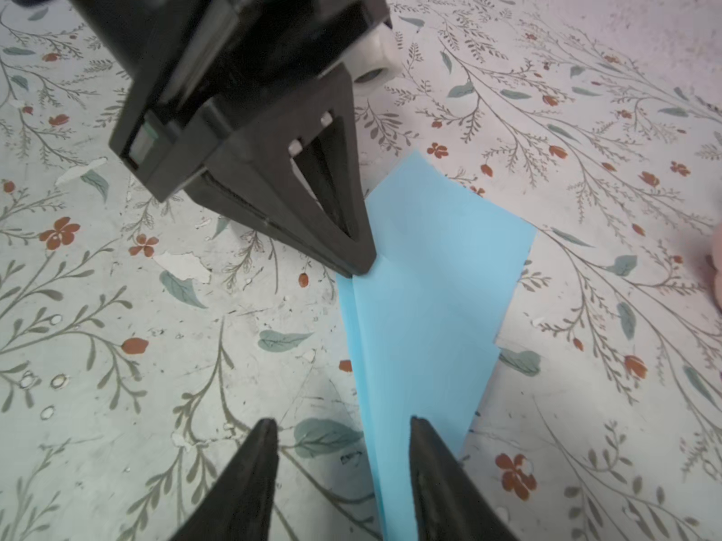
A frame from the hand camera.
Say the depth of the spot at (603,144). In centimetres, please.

27.3 centimeters

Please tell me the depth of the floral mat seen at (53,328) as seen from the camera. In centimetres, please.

13.4 centimeters

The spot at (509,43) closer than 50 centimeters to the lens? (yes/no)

Yes

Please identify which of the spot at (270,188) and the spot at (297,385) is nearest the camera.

The spot at (270,188)

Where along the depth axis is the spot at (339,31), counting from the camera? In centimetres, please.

9.6 centimeters

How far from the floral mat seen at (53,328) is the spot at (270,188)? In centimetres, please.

13.3 centimeters

